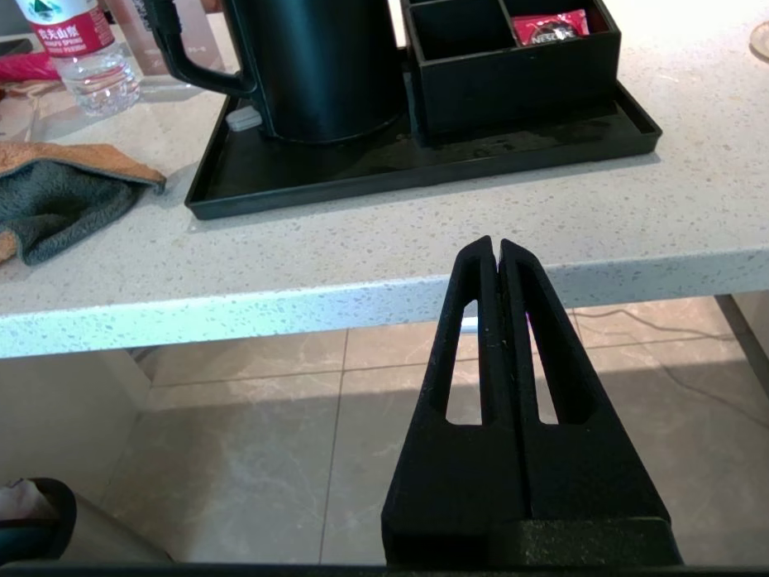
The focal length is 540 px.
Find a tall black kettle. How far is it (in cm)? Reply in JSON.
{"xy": [311, 27], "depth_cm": 39.9}
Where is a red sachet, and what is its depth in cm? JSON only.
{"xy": [565, 21], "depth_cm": 47.5}
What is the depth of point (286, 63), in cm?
41.4
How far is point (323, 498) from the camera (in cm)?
114.9
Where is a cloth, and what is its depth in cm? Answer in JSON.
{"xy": [16, 197], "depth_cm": 38.9}
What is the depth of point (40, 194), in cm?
39.3
